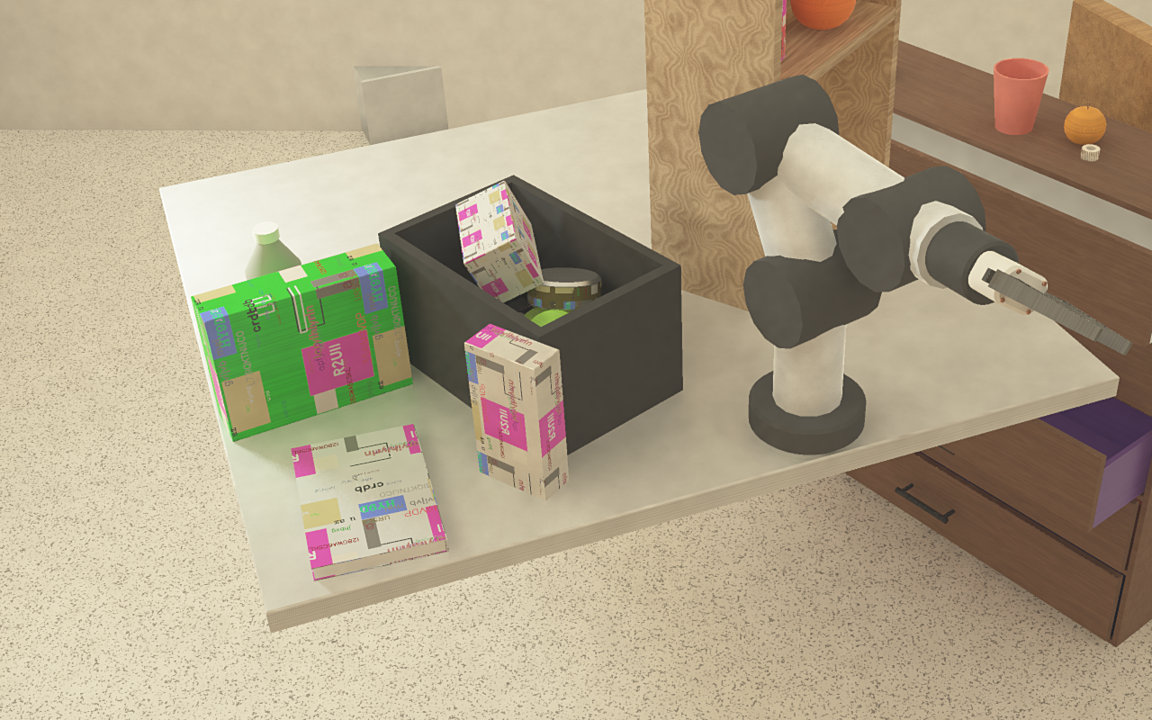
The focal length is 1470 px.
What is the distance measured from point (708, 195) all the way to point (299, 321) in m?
0.515

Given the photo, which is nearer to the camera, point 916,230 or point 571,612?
point 916,230

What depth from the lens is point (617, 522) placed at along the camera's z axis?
1.539 metres

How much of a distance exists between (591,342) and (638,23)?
251.3 centimetres

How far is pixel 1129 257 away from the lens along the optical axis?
6.595 feet

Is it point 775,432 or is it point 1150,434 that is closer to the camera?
point 775,432

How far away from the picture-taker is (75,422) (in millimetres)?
3127

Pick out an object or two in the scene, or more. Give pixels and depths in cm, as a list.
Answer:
- can (565, 289): 164.7 cm

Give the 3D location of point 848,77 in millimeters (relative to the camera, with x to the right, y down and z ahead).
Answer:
(362, -375, 1951)

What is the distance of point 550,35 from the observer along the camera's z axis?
3966 millimetres

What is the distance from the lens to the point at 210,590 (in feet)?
8.787

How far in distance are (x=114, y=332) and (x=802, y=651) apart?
1812 mm

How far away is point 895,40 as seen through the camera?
188.8 centimetres

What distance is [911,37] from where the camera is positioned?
3.847 m

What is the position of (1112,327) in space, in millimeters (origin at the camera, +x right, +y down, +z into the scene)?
(761, -47, 2082)

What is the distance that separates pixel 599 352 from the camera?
5.189 feet

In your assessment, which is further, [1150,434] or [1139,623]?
[1139,623]

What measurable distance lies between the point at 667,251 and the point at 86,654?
1363 mm
